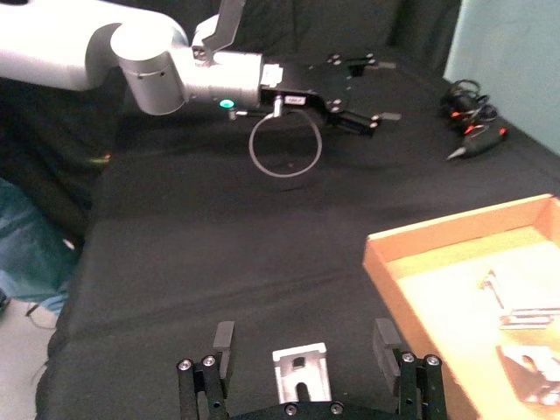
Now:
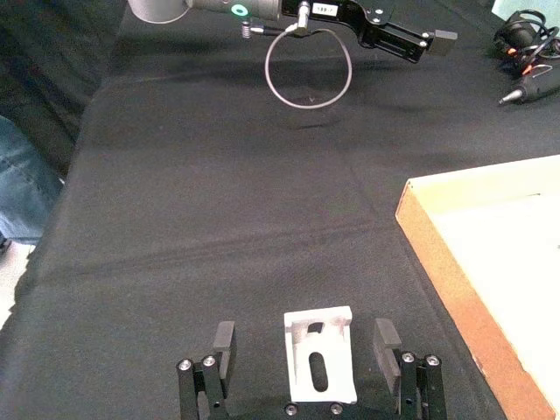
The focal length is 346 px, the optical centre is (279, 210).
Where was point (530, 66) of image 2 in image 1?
[471, 127]
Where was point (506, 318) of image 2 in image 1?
[454, 344]
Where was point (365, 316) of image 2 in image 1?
[339, 350]
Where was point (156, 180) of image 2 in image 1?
[162, 244]
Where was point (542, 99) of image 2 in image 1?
[482, 154]
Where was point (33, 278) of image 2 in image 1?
[65, 336]
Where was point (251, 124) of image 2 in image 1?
[240, 190]
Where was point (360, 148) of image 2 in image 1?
[332, 206]
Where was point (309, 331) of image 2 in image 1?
[294, 365]
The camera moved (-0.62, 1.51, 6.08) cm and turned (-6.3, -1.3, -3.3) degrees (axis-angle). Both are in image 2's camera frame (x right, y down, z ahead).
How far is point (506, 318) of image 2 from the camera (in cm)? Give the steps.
In image 1: (454, 344)
Lens distortion: small
With the camera's turn undone = (454, 344) rotated by (6.3, 1.3, 3.3) degrees = (450, 313)
Parallax in x = 450 − 506 = -56 px
Pixels from centre = 450 − 279 = 171 px
Depth = (focal length × move right − pixels from centre × move ahead) ÷ parallax = (346 × (-0.62) − 171 × 6.08) ÷ (-56) = (-214.52 − 1039.68) ÷ (-56) = -1254.2 ÷ (-56) = 22.4 cm
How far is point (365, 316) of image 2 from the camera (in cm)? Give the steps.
In image 1: (339, 350)
Lens distortion: small
With the camera's turn undone = (339, 350) rotated by (6.3, 1.3, 3.3) degrees = (338, 311)
Parallax in x = 338 − 365 = -27 px
Pixels from centre = 338 − 279 = 59 px
Depth = (focal length × move right − pixels from centre × move ahead) ÷ parallax = (346 × (-0.62) − 59 × 6.08) ÷ (-27) = (-214.52 − 358.72) ÷ (-27) = -573.24 ÷ (-27) = 21.2 cm
